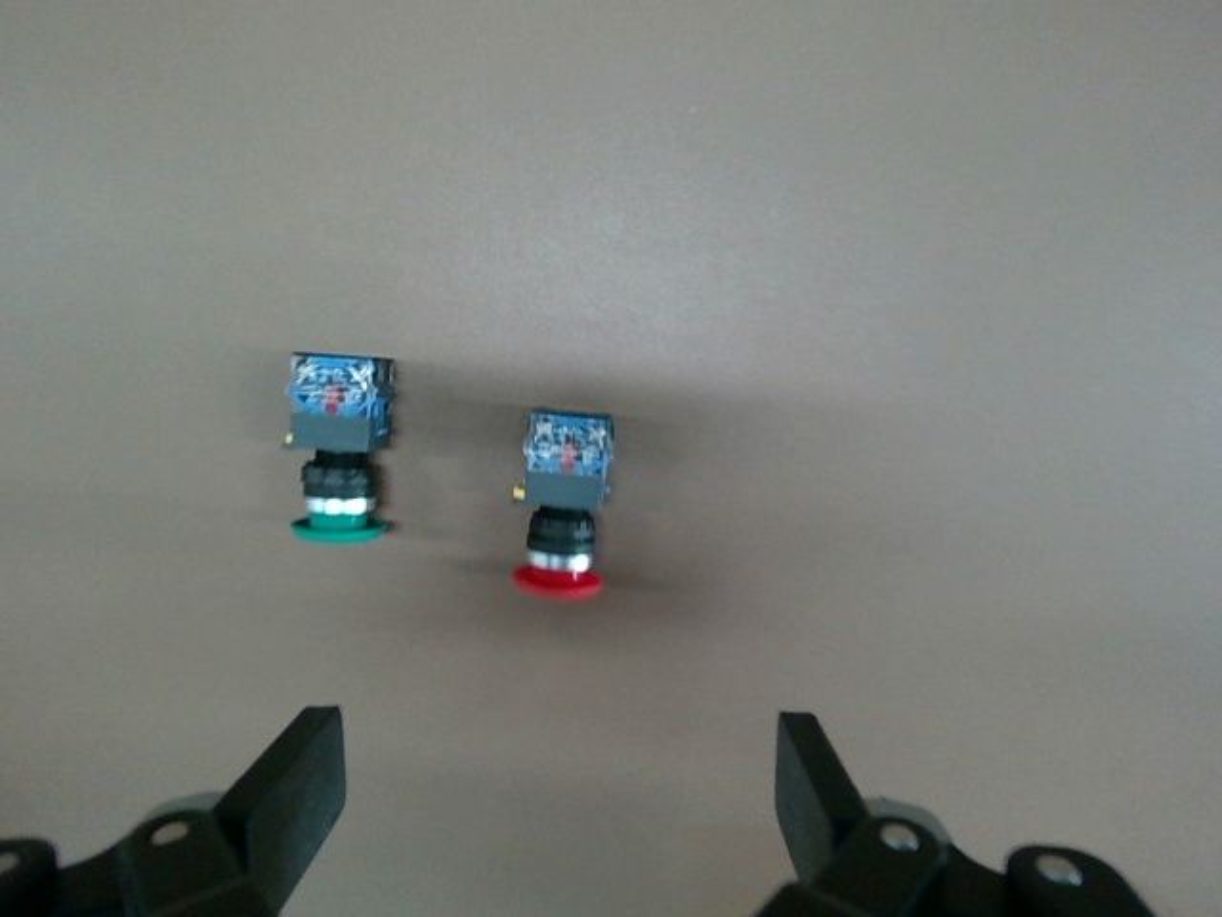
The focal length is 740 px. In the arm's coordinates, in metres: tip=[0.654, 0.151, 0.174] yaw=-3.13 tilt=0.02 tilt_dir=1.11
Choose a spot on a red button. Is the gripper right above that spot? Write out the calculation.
Red button: at (564, 509)
Spot straight below the gripper: (590, 553)
Offset right in the picture: about -0.012 m
Offset up in the picture: about 0.019 m
Picture right, in the arm's axes = (cos(yaw), sin(yaw)) = (cos(-3.13), sin(-3.13)) = (-1.000, -0.012)
Picture up, in the arm's axes = (-sin(yaw), cos(yaw)) = (0.012, -1.000)
Move = offset right * picture right + offset up * picture up = -0.012 * (-1.000, -0.012) + 0.019 * (0.012, -1.000) = (0.012, -0.019) m
Goal = tip + move = (0.654, 0.151) + (0.012, -0.019) = (0.666, 0.132) m
Distance to move = sqrt(0.012^2 + (-0.019)^2) = 0.022 m
Lined up (within 0.02 m)? 0.022 >= 0.02, so no
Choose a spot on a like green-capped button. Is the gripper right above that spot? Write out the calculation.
Like green-capped button: at (338, 459)
Spot straight below the gripper: (590, 553)
Offset right in the picture: about -0.105 m
Offset up in the picture: about 0.042 m
Picture right, in the arm's axes = (cos(yaw), sin(yaw)) = (cos(-3.13), sin(-3.13)) = (-1.000, -0.012)
Picture up, in the arm's axes = (-sin(yaw), cos(yaw)) = (0.012, -1.000)
Move = offset right * picture right + offset up * picture up = -0.105 * (-1.000, -0.012) + 0.042 * (0.012, -1.000) = (0.106, -0.041) m
Goal = tip + move = (0.654, 0.151) + (0.106, -0.041) = (0.760, 0.110) m
Distance to move = sqrt(0.106^2 + (-0.041)^2) = 0.114 m
Lined up (within 0.02 m)? 0.114 >= 0.02, so no
